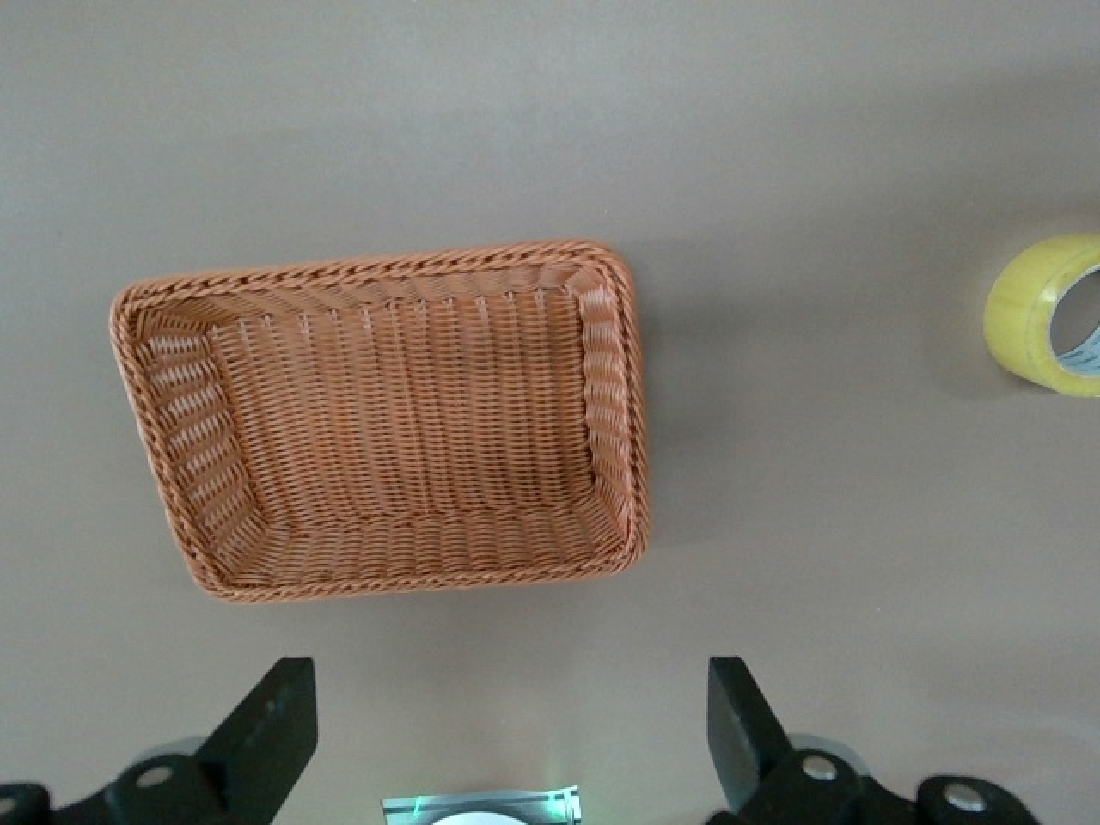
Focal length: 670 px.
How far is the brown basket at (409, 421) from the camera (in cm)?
46.1
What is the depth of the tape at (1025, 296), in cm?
47.3
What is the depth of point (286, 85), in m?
0.44
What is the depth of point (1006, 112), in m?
0.45
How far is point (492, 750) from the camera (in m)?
0.62
